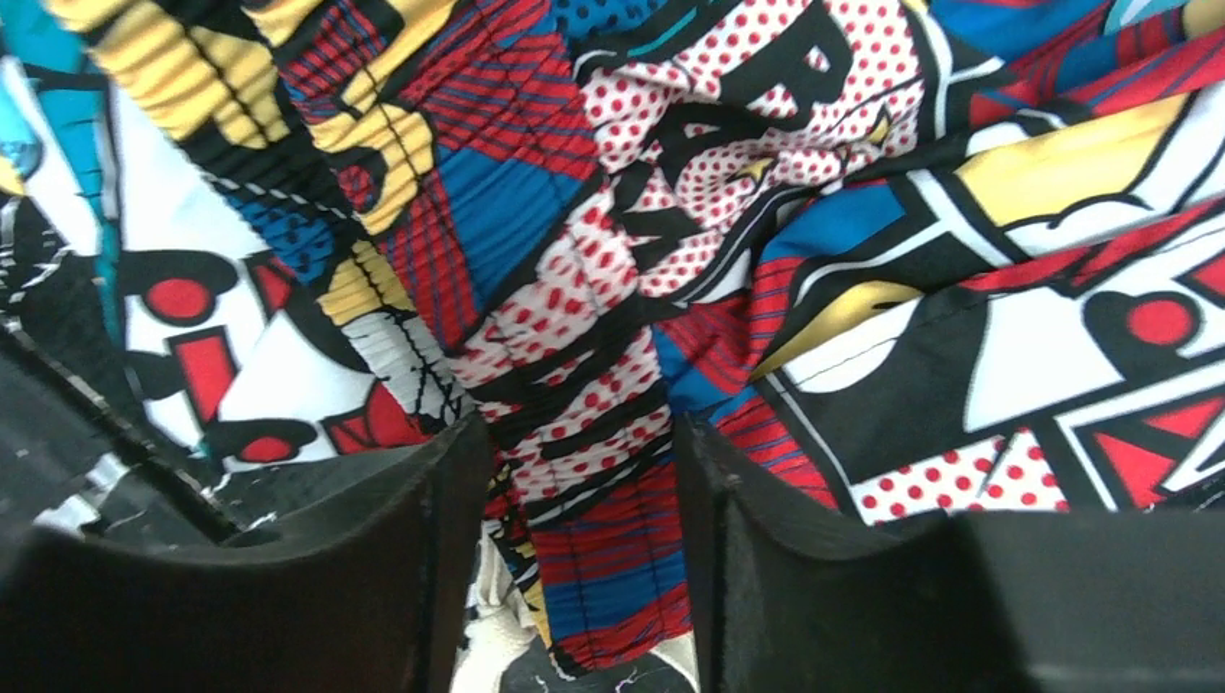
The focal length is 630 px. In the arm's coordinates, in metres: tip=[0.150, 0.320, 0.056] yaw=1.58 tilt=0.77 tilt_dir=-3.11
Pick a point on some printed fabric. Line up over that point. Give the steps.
Printed fabric: at (831, 223)
Going straight down, the gripper lands at: (580, 427)
Gap right in the image ≈ 0.053 m
Gap up in the image ≈ 0.047 m
Image right, in the arm's axes = (cos(yaw), sin(yaw)) = (cos(1.58), sin(1.58)) = (-0.009, 1.000)
Image up, in the arm's axes = (-sin(yaw), cos(yaw)) = (-1.000, -0.009)
Move = gap right × image right + gap up × image up = 0.053 × (-0.009, 1.000) + 0.047 × (-1.000, -0.009) = (-0.047, 0.053) m
New position = tip + move = (0.150, 0.320) + (-0.047, 0.053) = (0.103, 0.373) m
Length of the move = √((-0.047)² + 0.053²) = 0.071 m
Lined up already (within 0.02 m)? 0.071 ≥ 0.02, so no
